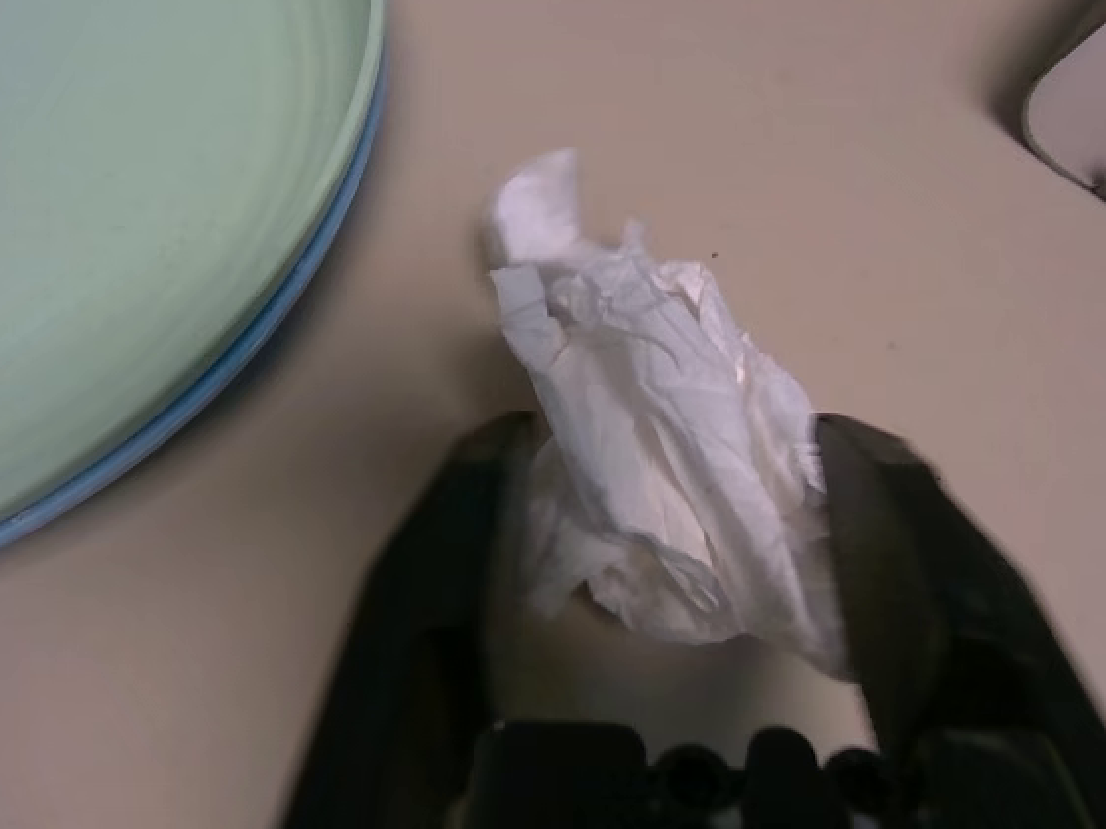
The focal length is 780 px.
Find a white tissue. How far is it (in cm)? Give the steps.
Pixel: (676, 486)
Opposite edges: (551, 429), (807, 401)
Size in pixels = sqrt((807 - 551)^2 + (429 - 401)^2) = 258 px
Real size: about 3.7 cm
Depth = focal length * real size / size in pixels = 780 * 3.7 / 258 = 11.2 cm
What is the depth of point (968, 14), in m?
0.195
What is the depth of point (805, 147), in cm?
17.3
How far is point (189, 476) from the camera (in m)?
0.131
